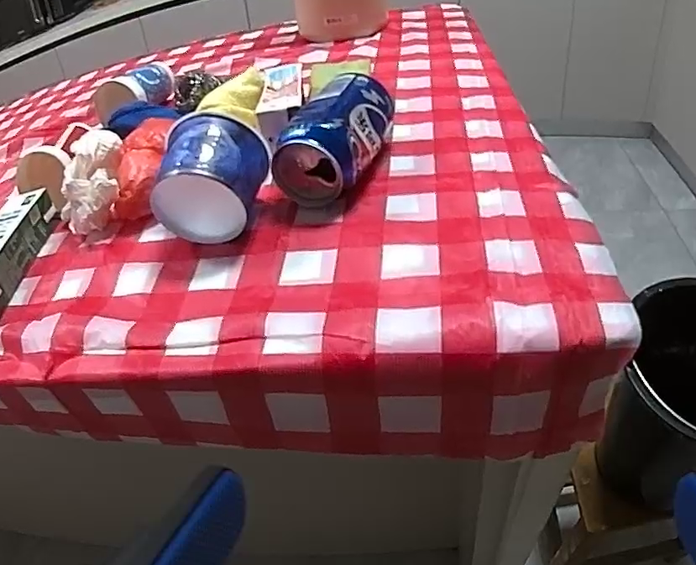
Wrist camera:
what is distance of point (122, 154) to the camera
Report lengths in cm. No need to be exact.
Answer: 41 centimeters
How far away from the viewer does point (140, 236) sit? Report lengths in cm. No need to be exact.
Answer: 39 centimeters
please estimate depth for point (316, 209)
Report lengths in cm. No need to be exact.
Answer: 37 centimeters
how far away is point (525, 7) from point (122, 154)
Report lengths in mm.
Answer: 1778 millimeters
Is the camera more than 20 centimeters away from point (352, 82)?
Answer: yes
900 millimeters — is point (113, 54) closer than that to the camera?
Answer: no
